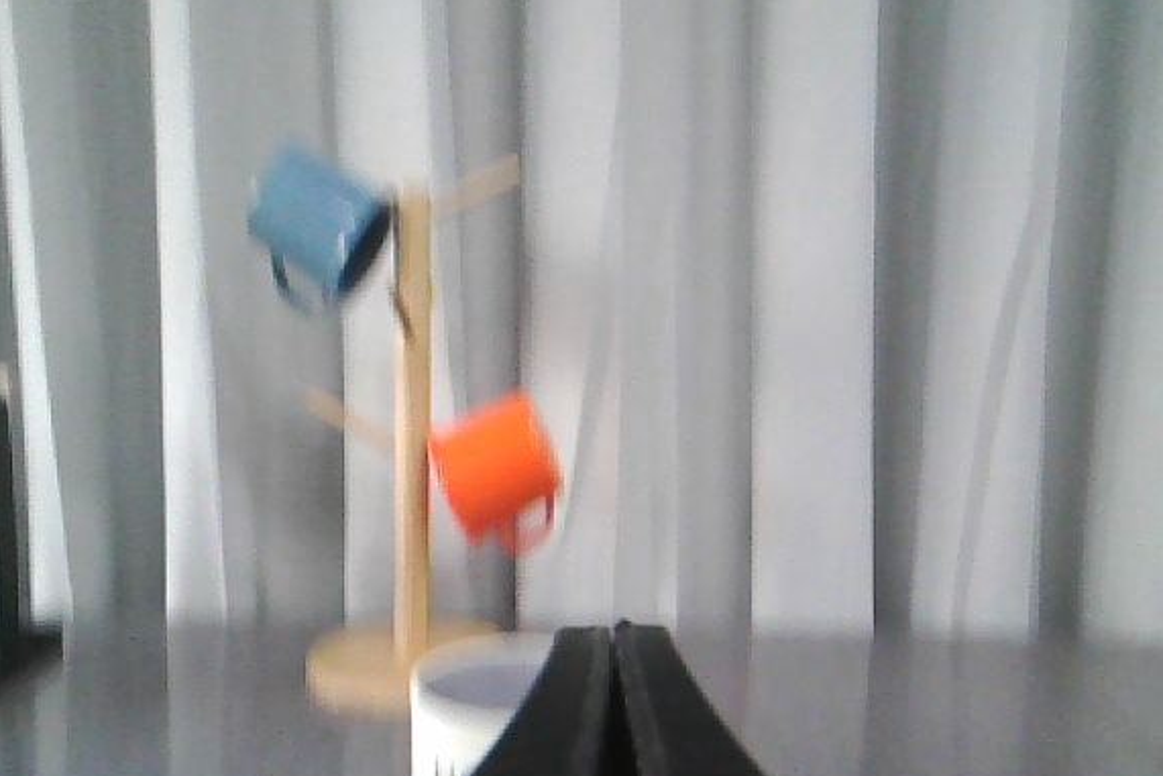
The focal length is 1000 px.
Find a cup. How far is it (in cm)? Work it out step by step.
Pixel: (318, 220)
Opposite edges: (275, 279), (345, 174)
Apparent size = √((345 - 275)² + (279 - 174)²) = 126 px
True size ≈ 8.1 cm
Depth = focal length × true size / apparent size = 1000 × 8.1 / 126 = 64.3 cm
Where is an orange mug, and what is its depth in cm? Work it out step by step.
Pixel: (495, 465)
Opposite edges: (448, 502), (553, 456)
Apparent size = √((553 - 448)² + (502 - 456)²) = 115 px
True size ≈ 7.1 cm
Depth = focal length × true size / apparent size = 1000 × 7.1 / 115 = 61.7 cm
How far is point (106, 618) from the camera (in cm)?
75.1
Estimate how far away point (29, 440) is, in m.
0.76
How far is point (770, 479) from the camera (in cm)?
77.0
